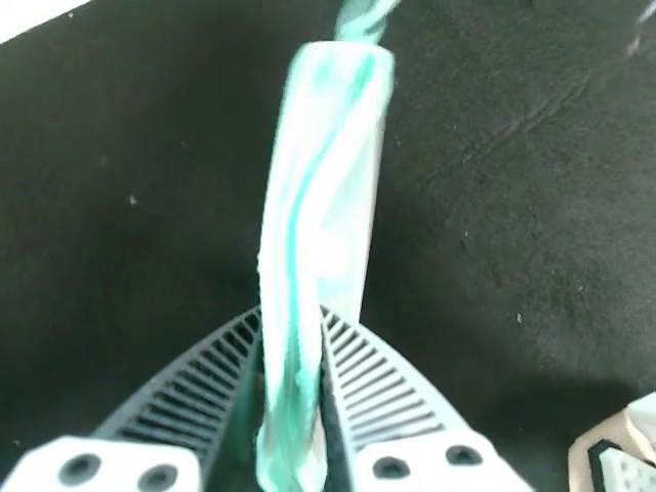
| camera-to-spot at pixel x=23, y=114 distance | 34.4 cm |
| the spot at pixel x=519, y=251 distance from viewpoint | 32.4 cm |
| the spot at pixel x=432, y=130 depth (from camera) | 33.6 cm |
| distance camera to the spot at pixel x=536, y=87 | 34.5 cm |
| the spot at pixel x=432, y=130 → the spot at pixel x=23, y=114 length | 29.9 cm |
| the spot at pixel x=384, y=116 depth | 33.9 cm |
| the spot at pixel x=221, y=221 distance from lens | 32.7 cm |
